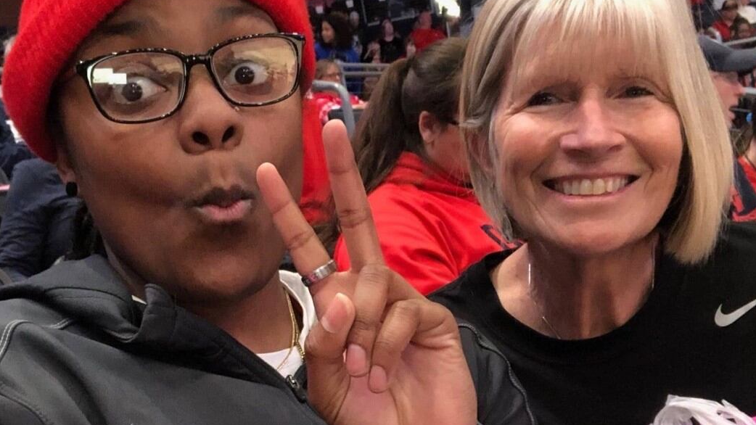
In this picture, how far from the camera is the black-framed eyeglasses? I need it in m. 0.732 m.
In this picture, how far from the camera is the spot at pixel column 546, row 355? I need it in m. 0.961 m.
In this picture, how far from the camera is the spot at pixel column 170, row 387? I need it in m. 0.700 m.
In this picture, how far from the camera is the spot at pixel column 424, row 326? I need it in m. 0.723 m.
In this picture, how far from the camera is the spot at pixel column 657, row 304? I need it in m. 0.961 m.
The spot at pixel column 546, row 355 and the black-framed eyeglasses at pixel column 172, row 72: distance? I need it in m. 0.401 m.
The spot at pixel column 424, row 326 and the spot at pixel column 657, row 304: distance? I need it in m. 0.317 m.
